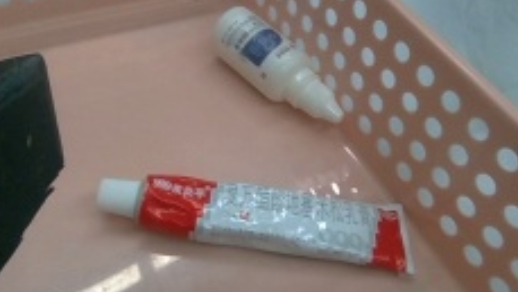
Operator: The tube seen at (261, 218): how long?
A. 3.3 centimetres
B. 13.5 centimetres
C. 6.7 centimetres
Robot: B. 13.5 centimetres
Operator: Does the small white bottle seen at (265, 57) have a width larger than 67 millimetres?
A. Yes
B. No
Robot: B. No
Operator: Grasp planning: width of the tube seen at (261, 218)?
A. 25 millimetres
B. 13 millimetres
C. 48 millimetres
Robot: A. 25 millimetres
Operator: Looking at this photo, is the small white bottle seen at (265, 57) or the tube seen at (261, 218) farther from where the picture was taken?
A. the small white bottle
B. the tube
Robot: A. the small white bottle
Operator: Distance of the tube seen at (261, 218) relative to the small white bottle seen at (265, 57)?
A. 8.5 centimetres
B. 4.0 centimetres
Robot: A. 8.5 centimetres
